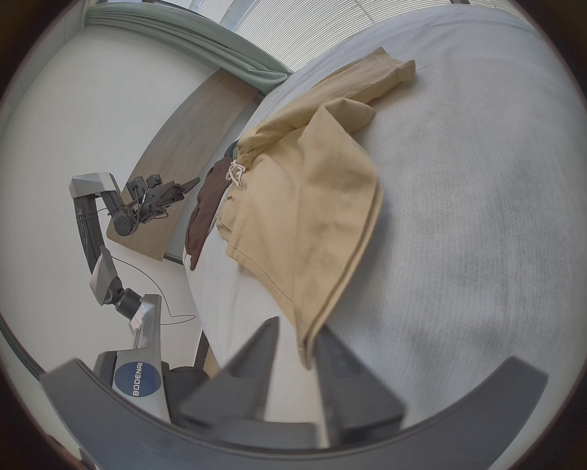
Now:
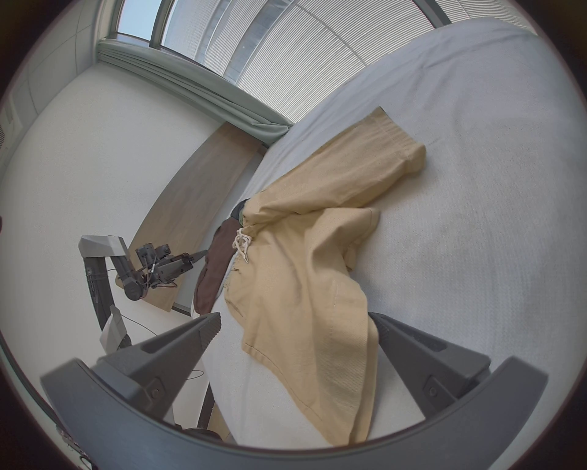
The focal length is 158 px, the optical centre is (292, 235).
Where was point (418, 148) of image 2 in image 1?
[408, 61]
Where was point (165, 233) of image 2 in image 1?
hidden
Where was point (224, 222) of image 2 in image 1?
[217, 162]
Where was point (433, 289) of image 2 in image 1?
[426, 153]
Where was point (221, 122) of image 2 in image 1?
[215, 69]
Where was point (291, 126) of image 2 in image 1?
[291, 74]
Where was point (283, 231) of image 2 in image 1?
[279, 149]
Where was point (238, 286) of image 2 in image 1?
[230, 211]
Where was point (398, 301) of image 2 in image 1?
[394, 166]
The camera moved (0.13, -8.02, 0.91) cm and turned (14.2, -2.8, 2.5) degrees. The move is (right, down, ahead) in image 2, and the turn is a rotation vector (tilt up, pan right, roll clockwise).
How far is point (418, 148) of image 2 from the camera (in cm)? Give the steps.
Same point in image 1: (408, 61)
Lens distortion: too large to triangulate
Depth ≈ 11.7 cm
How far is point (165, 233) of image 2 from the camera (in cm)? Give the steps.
Same point in image 1: hidden, so can't triangulate
Depth ≈ 81.1 cm
